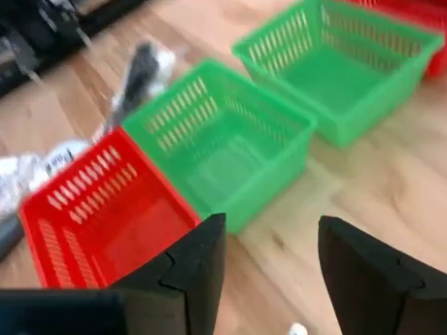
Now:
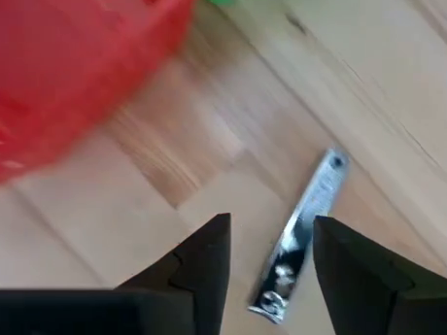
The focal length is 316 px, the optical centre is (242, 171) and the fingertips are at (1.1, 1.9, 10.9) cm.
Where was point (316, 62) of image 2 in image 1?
[290, 266]
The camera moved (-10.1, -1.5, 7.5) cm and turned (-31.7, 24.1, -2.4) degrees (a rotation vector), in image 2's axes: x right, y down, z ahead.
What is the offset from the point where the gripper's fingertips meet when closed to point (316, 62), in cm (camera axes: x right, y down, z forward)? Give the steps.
In image 1: (290, 266)
Lens distortion: small
With the camera's turn undone = (290, 266) rotated by (31.7, -24.1, 2.4) degrees = (151, 83)
Parallax in x = 151 - 316 = -165 px
Pixels from centre = 151 - 242 = -91 px
Depth = (focal length × move right - pixels from centre × move ahead) / parallax = (316 × (-10.1) - (-91) × 7.5) / (-165) = (-3191.6 - (-682.5)) / (-165) = -2509.1 / (-165) = 15.2 cm
Right of the camera = (x - centre x) × depth / focal length = (316 - 242) × 15.2 / 316 = 3.6 cm
Down from the camera = (y - centre y) × depth / focal length = (62 - 171) × 15.2 / 316 = -5.2 cm
From the fingertips = (right, down, depth) - fingertips = (3.6, -5.2, 15.2) - (1.1, 1.9, 10.9) = (2.5, -7.1, 4.3) cm
Between the fingers? no
